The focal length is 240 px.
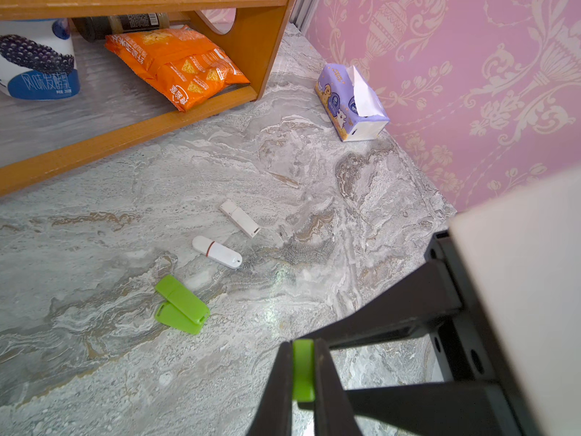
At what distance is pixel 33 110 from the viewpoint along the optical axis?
0.883ft

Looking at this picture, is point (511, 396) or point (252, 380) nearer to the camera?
point (511, 396)

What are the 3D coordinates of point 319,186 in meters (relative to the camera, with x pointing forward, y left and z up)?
(0.400, -0.048, 0.049)

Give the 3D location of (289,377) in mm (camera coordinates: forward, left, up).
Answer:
(76, 0, -46)

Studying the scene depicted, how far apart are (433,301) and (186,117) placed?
13.33 inches

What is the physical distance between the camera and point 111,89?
1.048 feet

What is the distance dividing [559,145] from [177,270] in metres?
0.660

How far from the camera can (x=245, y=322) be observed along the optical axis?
274 mm

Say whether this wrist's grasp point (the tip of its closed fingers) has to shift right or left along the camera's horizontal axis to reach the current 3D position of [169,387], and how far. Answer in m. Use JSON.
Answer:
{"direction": "left", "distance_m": 0.114}

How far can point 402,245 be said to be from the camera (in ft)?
1.370

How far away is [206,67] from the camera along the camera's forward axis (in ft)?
1.131

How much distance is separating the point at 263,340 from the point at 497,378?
0.231 meters

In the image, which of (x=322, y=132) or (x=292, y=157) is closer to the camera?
(x=292, y=157)

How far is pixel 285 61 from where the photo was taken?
509 mm

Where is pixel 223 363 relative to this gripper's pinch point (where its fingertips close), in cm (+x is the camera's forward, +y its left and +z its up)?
(15.5, 7.1, -8.7)

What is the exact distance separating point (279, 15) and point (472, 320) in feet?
1.181

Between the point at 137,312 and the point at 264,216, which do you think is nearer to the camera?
the point at 137,312

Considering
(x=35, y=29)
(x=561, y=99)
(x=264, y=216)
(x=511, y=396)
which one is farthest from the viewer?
(x=561, y=99)

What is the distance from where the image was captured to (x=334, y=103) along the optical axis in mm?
461

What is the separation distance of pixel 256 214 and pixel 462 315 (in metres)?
0.270

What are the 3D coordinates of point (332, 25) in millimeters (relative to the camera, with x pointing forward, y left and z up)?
(592, -105, 447)

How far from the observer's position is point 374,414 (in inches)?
3.64

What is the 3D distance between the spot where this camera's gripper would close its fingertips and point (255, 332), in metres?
0.195

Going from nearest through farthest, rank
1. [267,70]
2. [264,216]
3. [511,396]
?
[511,396], [264,216], [267,70]

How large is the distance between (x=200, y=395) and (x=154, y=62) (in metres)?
0.355

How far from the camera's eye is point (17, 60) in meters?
0.229

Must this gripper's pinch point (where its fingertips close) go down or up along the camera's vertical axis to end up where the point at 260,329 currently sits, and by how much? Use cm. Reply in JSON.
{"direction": "down", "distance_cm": 6.7}
